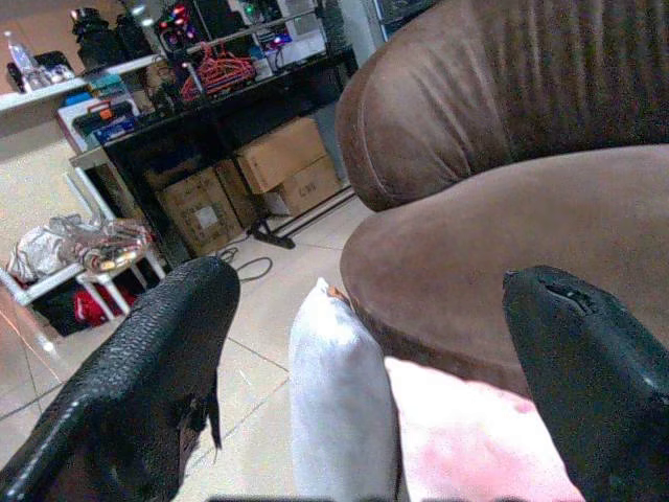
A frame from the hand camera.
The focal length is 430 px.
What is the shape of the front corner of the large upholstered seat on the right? Rounded
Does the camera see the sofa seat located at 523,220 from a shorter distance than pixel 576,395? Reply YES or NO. NO.
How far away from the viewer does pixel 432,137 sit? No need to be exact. 82 cm.
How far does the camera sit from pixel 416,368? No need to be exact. 49 cm.
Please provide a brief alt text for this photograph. Dark gripper before a brown sofa in a cluttered room
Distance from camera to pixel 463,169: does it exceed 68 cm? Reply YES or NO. YES.
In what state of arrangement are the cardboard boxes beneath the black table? Stacked together
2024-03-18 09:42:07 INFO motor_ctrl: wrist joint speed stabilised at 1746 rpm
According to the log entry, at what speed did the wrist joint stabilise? The wrist joint speed stabilised at 1746 rpm.
